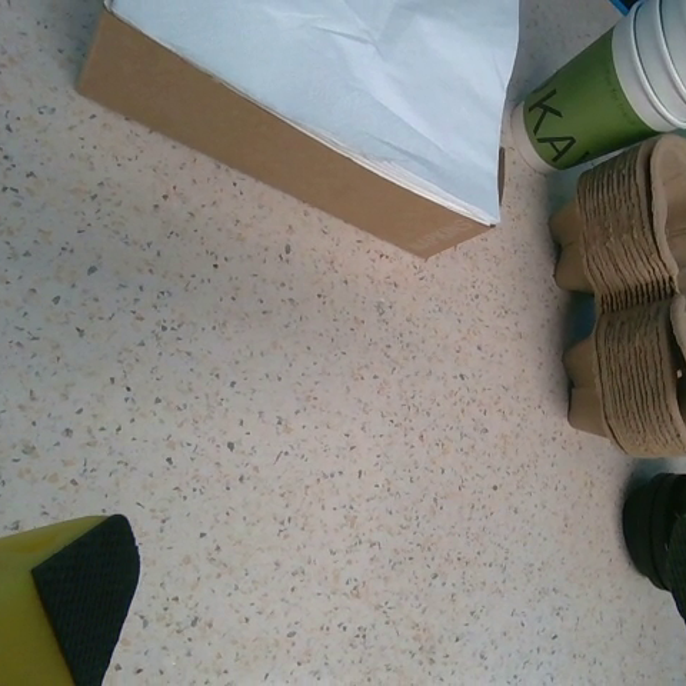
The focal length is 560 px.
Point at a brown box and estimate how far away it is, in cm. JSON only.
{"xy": [130, 72], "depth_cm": 22.2}
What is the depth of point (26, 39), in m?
0.233
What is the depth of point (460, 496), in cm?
33.7
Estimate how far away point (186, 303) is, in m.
0.255
